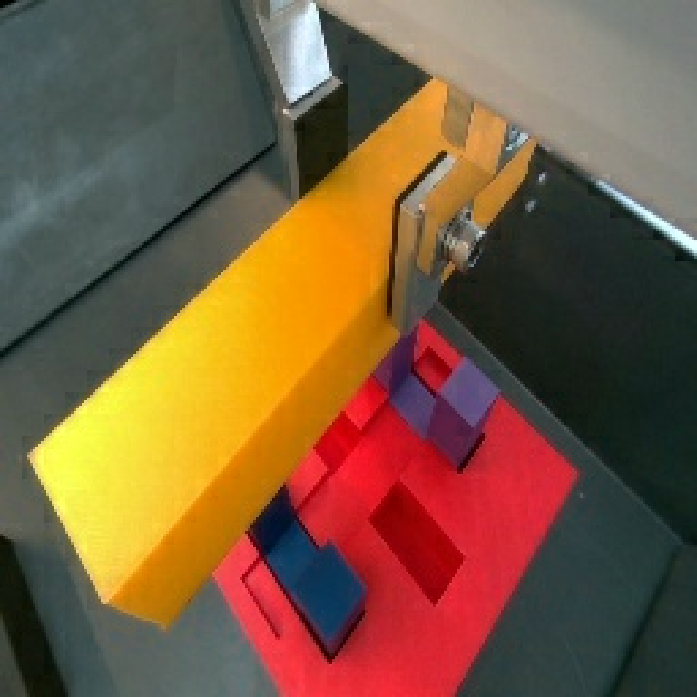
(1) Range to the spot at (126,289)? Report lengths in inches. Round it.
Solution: 18
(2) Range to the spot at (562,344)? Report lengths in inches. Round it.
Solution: 14
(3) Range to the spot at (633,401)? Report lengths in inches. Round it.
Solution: 13
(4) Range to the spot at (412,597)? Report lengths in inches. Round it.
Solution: 11
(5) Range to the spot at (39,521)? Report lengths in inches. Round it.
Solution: 14
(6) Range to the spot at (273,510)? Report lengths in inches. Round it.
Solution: 11
